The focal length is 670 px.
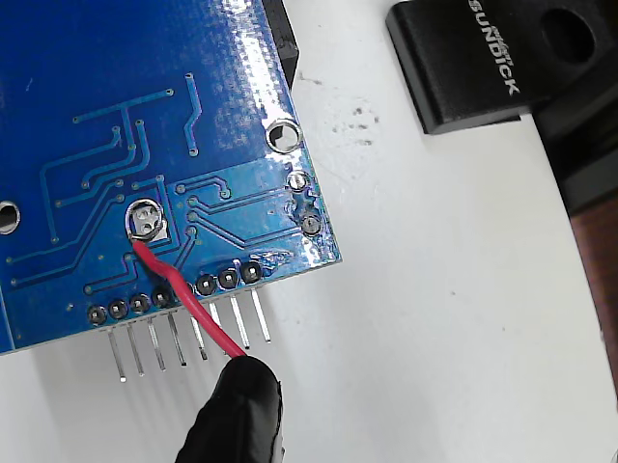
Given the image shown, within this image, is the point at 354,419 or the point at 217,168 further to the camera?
the point at 354,419

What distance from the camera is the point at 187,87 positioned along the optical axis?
154 millimetres

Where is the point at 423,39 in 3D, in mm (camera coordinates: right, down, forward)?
(36, -73, 239)

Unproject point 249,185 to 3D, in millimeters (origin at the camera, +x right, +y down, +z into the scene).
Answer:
(-18, -11, 152)

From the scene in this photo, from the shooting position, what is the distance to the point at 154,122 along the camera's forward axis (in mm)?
151

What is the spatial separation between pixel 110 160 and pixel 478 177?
145mm

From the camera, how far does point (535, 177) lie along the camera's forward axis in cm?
24.9

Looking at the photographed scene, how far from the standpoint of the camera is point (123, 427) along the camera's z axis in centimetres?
20.5

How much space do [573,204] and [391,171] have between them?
7.5 centimetres

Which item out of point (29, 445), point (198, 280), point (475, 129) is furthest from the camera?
point (475, 129)

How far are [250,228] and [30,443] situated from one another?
4.83 inches

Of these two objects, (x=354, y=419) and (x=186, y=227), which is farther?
(x=354, y=419)

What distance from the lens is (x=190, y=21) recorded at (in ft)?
0.518

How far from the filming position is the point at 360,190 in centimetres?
23.5

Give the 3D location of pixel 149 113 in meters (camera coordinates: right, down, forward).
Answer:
(-0.042, -0.029, 0.152)

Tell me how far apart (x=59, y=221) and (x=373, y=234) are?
11.9cm

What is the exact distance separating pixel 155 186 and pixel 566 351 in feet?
0.553

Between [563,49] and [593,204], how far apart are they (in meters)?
0.067

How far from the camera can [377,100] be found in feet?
0.799

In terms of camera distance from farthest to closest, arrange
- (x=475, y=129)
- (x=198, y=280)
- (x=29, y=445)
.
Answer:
(x=475, y=129) → (x=29, y=445) → (x=198, y=280)

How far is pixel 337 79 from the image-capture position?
9.56 inches

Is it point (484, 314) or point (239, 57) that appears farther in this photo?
point (484, 314)

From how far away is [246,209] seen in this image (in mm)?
150
